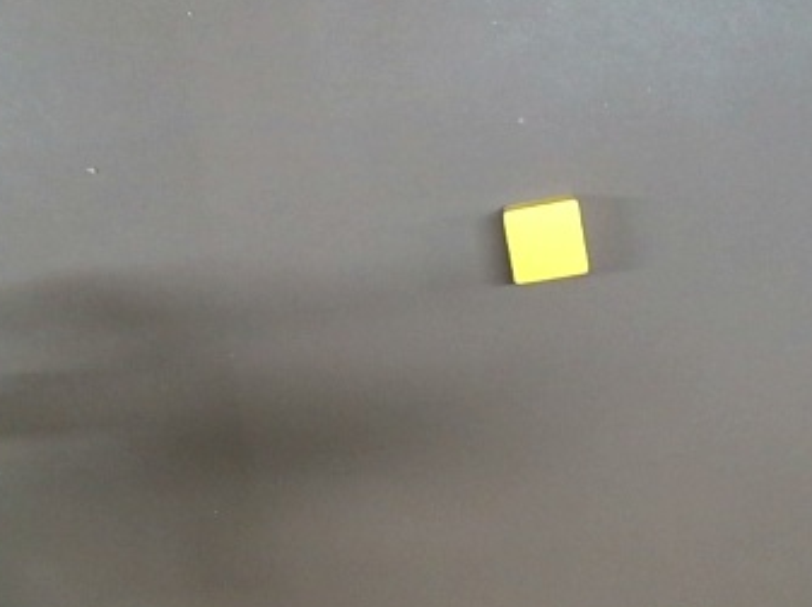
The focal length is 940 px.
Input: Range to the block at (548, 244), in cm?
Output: 62.5 cm
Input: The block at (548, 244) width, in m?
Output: 0.050 m
